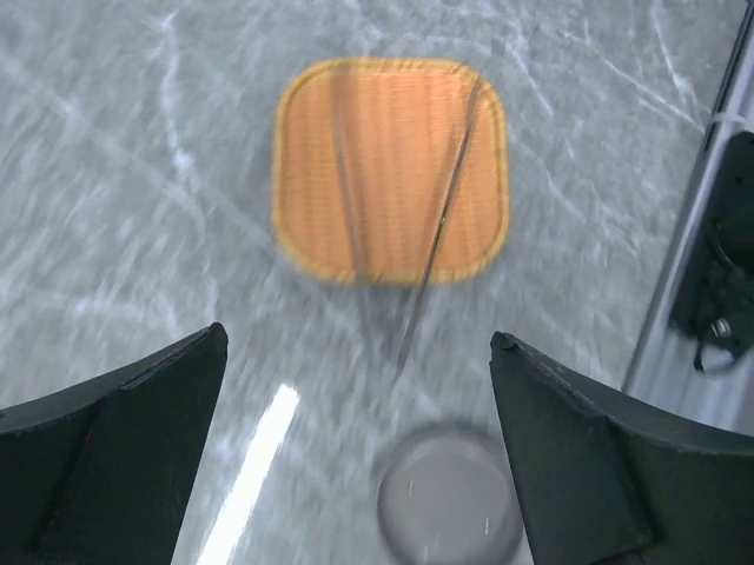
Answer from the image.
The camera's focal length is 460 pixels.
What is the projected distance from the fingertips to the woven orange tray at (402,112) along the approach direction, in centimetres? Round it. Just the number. 30
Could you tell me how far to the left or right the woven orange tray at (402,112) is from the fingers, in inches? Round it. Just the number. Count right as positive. +1
